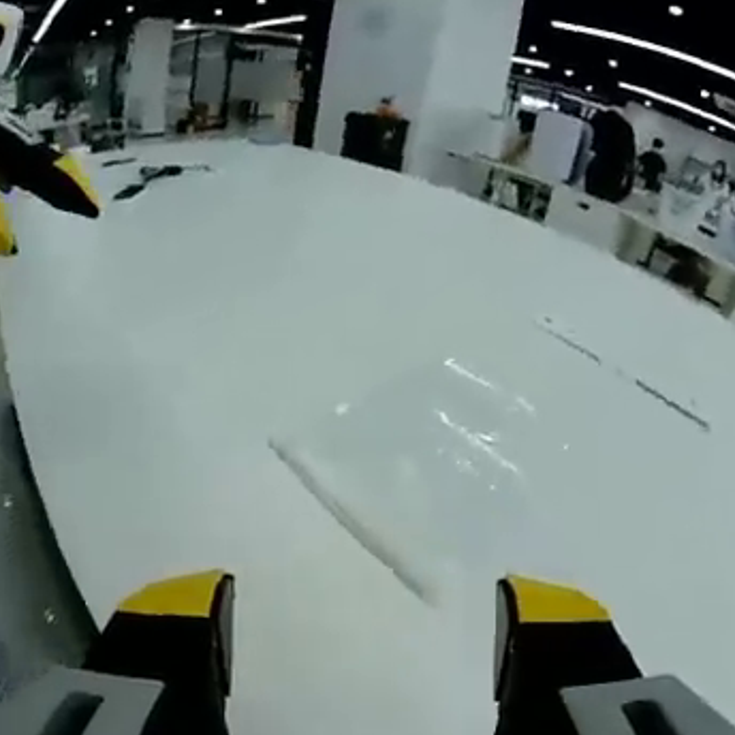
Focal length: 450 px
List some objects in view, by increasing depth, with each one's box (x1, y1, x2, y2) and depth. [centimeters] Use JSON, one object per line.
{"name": "white cabinet", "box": [545, 186, 624, 254], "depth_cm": 236.5}
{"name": "white pillar", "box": [124, 19, 173, 137], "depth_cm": 453.0}

